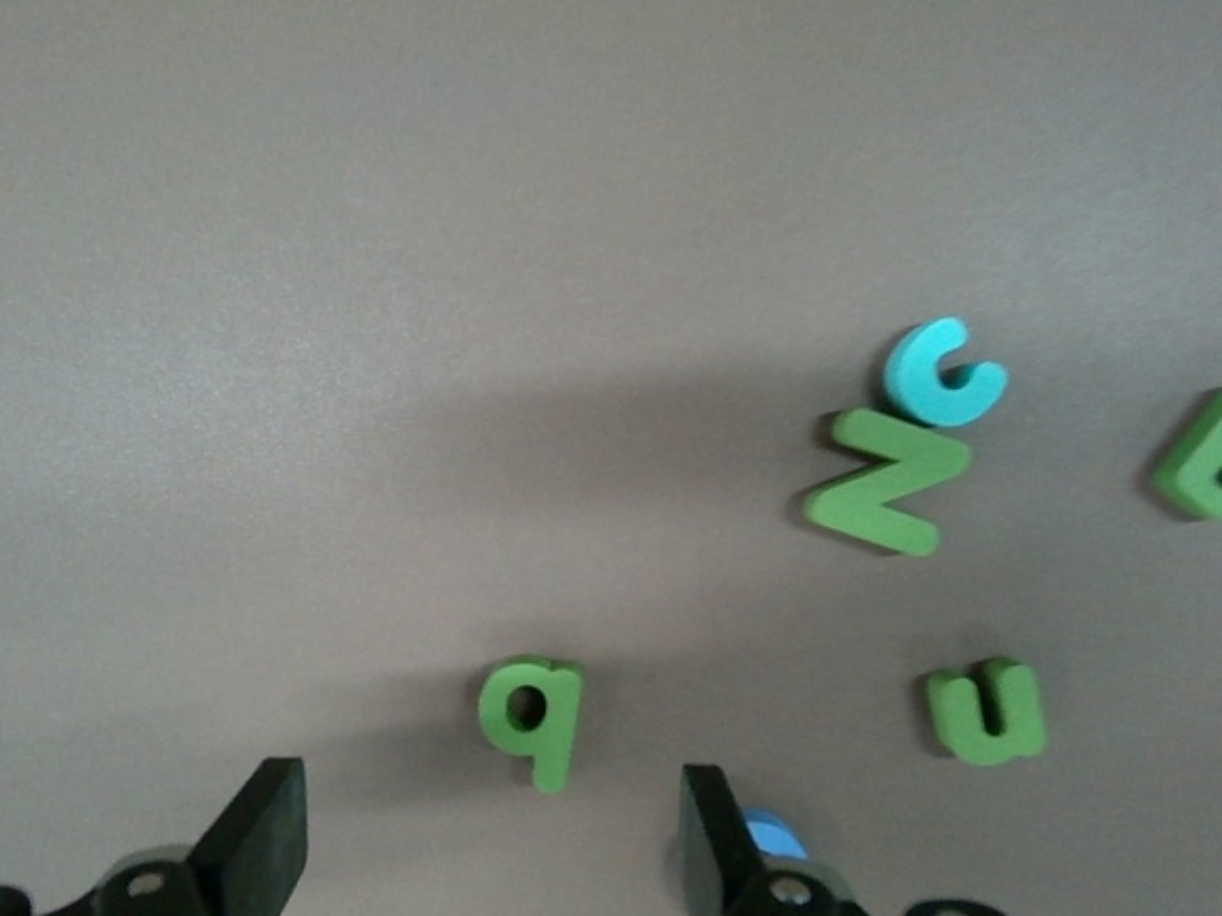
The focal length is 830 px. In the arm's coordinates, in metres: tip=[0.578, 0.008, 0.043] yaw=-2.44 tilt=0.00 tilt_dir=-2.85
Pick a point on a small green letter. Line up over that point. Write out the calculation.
Small green letter: at (540, 733)
Going straight down, the gripper lands at: (501, 744)
Offset right in the picture ~ 0.010 m
Offset up in the picture ~ 0.002 m
Picture right, in the arm's axes = (cos(yaw), sin(yaw)) = (cos(-2.44), sin(-2.44)) = (-0.764, -0.645)
Picture up, in the arm's axes = (-sin(yaw), cos(yaw)) = (0.645, -0.764)
Move = offset right * picture right + offset up * picture up = 0.010 * (-0.764, -0.645) + 0.002 * (0.645, -0.764) = (-0.006, -0.008) m
Target = tip + move = (0.578, 0.008) + (-0.006, -0.008) = (0.572, 0.000) m
Length of the move = sqrt((-0.006)**2 + (-0.008)**2) = 0.010 m
Already lined up (within 0.02 m)? 0.010 < 0.02, so yes
